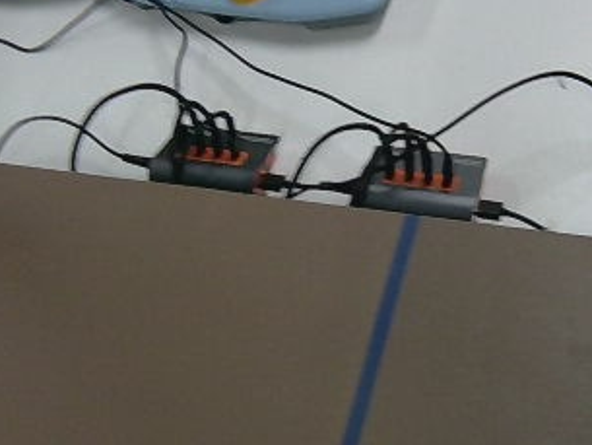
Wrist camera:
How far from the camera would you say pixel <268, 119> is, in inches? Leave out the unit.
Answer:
30.7
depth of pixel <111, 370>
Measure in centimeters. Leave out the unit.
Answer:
56.5
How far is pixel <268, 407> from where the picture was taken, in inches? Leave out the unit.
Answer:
20.9
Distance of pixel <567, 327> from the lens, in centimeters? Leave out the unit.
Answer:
51.6
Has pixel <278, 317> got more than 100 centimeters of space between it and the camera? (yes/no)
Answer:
no
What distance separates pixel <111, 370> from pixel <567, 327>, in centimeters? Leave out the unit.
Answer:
27.7
